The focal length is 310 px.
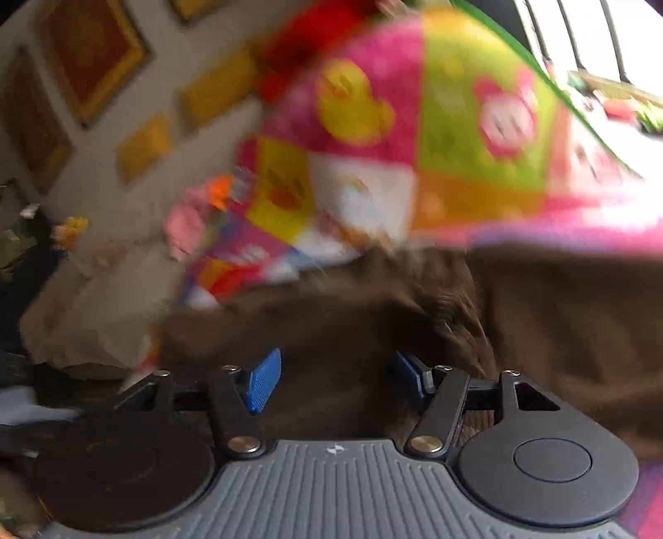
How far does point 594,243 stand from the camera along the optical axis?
0.154 m

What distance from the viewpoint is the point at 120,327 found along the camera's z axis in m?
0.840

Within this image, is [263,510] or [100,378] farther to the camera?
[100,378]

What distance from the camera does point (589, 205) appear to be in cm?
28.4

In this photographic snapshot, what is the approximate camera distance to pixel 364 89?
1.189ft

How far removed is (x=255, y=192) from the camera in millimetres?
664

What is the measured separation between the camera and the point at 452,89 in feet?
1.048

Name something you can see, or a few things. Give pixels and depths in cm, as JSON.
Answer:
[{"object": "beige sofa", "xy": [104, 299], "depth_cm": 100.5}]

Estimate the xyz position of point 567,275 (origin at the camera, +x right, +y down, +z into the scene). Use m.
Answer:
(0.134, -0.004, 0.143)

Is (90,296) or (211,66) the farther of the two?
(90,296)

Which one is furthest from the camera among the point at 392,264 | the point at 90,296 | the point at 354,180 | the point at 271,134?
the point at 90,296

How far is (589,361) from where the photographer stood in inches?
4.43

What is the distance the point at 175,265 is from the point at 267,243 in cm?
36.0

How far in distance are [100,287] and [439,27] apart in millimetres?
1532

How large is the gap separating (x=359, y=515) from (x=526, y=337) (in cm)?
14.0

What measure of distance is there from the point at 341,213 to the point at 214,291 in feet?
0.805

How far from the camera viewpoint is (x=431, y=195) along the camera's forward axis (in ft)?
1.392

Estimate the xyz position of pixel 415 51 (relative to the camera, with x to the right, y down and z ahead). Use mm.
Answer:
(100, -291, 303)
